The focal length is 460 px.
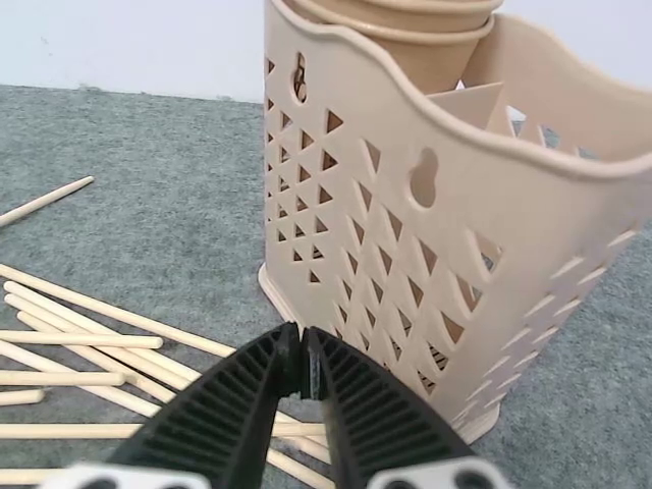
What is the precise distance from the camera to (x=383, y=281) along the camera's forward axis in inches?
6.23

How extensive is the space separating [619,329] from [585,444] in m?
0.088

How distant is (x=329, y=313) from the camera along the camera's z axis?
20.5cm

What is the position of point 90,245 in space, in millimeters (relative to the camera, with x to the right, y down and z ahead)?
(-143, 0, 269)

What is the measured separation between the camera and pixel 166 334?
228 millimetres

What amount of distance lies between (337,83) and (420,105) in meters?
0.039

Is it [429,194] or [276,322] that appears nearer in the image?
[429,194]

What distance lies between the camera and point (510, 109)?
0.177 m

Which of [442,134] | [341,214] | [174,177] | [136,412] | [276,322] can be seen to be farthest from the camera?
[174,177]

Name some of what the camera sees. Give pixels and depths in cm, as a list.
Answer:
- basket wall [408,235]: 13.9 cm
- pale wooden chopsticks [82,336]: 21.6 cm

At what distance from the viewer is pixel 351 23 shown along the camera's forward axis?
0.460ft

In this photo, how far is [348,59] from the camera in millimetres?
135

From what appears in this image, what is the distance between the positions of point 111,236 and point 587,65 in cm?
25.5

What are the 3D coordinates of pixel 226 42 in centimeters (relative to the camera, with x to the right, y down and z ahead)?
(-9.3, -17.3, 39.3)

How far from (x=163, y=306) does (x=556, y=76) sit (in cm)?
20.8

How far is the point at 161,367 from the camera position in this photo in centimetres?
21.1

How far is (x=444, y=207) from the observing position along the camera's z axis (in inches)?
4.76

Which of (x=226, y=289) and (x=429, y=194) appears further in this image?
(x=226, y=289)
